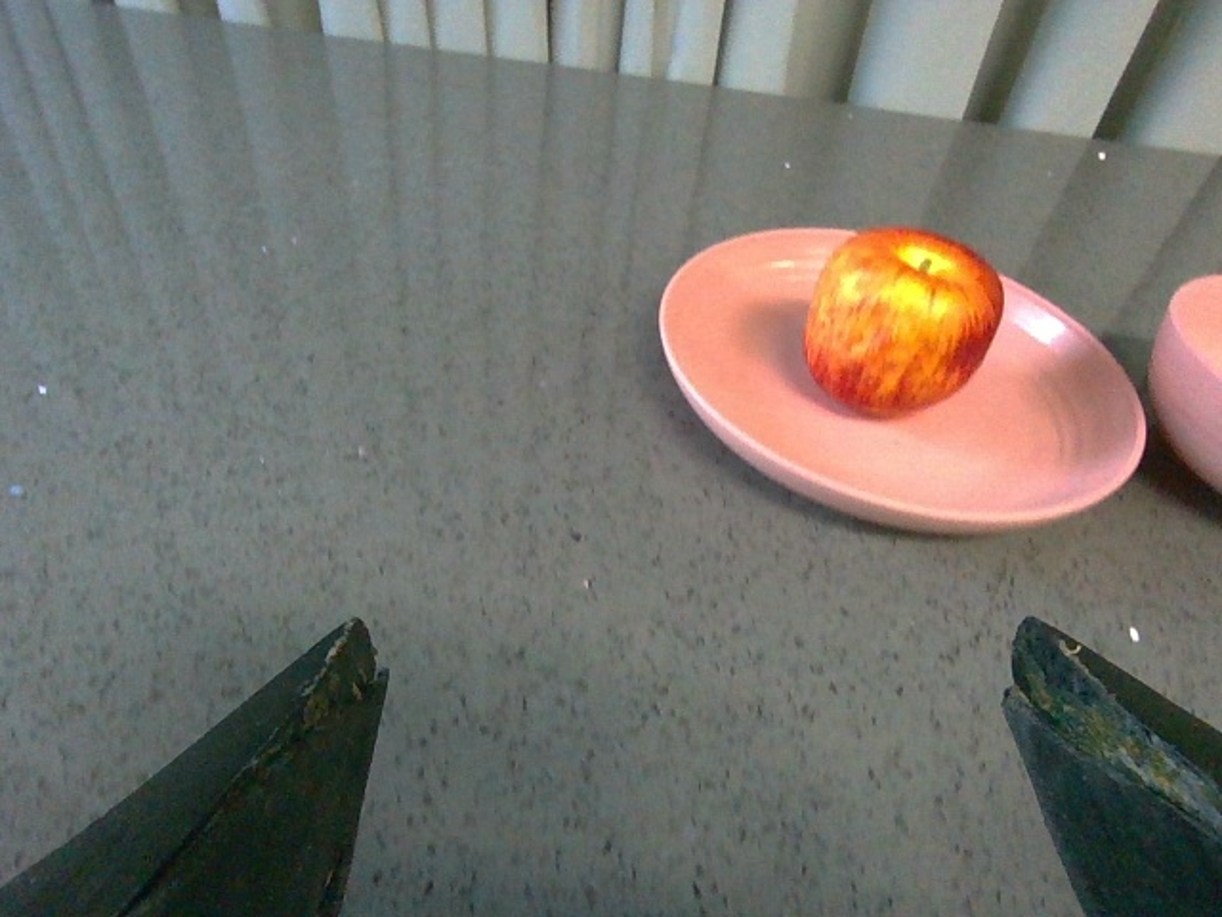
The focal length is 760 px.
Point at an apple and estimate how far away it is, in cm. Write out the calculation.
Pixel: (902, 318)
Opposite edges: (859, 410), (939, 235)
Span in pixels = sqrt((939 - 859)**2 + (410 - 235)**2) = 192 px
Real span ~ 7.5 cm
Depth = focal length * real span / span in pixels = 760 * 7.5 / 192 = 29.7 cm
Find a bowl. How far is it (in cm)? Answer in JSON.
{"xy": [1194, 373], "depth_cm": 27.7}
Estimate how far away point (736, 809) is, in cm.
19.7
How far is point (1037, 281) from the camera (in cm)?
43.4
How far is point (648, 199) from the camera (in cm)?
46.7
